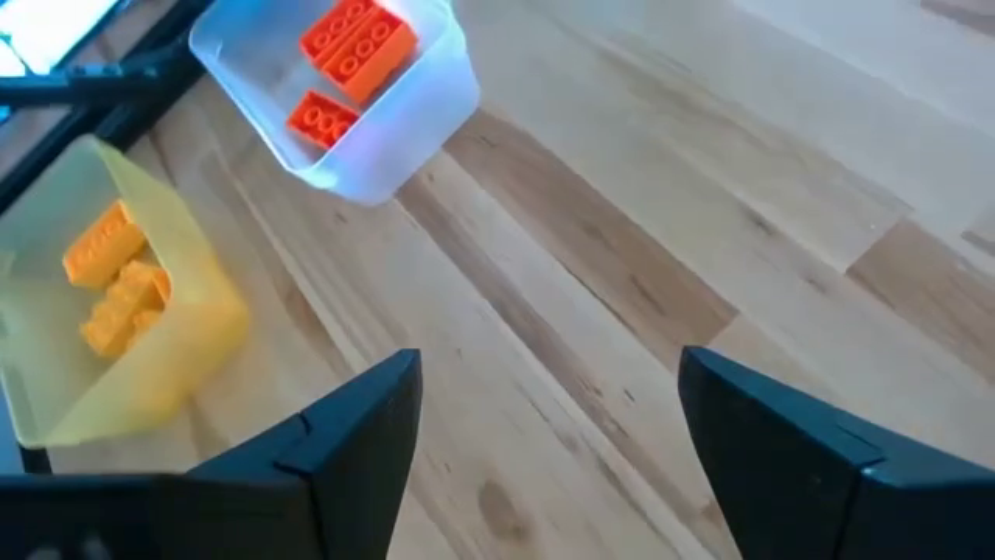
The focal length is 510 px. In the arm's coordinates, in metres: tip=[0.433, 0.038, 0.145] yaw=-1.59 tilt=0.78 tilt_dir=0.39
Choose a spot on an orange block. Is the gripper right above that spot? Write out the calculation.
Orange block: at (375, 52)
Spot straight below the gripper: (643, 420)
Error right in the picture ≈ -0.153 m
Error up in the picture ≈ 0.246 m
Picture right, in the arm's axes = (cos(yaw), sin(yaw)) = (cos(-1.59), sin(-1.59)) = (-0.019, -1.000)
Picture up, in the arm's axes = (-sin(yaw), cos(yaw)) = (1.000, -0.019)
Move = error right × picture right + error up × picture up = -0.153 × (-0.019, -1.000) + 0.246 × (1.000, -0.019) = (0.249, 0.148) m
New position = tip + move = (0.433, 0.038) + (0.249, 0.148) = (0.682, 0.186) m
Length of the move = √(0.249² + 0.148²) = 0.290 m
Lined up (within 0.02 m)? 0.290 ≥ 0.02, so no
